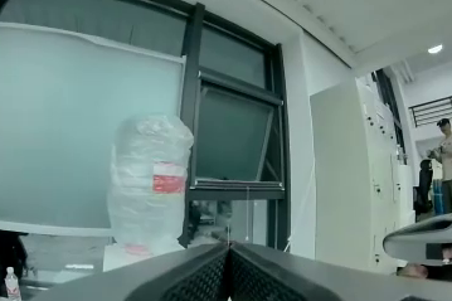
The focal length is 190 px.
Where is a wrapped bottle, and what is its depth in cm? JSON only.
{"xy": [150, 179], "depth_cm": 54.5}
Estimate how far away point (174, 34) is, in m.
1.410
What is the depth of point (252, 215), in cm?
158.7
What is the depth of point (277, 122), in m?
1.706
